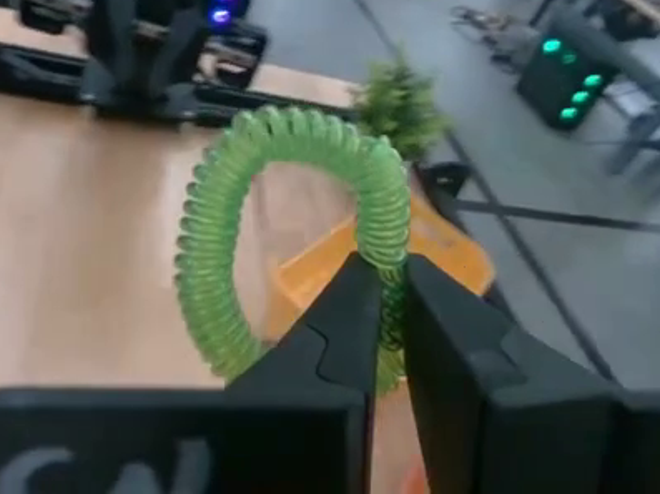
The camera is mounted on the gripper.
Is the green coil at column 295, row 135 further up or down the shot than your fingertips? up
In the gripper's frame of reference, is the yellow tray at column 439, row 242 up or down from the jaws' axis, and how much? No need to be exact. down: 18 cm
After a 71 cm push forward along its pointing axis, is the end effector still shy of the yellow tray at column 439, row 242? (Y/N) N
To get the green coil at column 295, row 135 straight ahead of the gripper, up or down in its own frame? up
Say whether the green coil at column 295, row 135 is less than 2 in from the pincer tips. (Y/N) Y
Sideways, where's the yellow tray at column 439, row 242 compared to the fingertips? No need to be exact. right: 10 cm
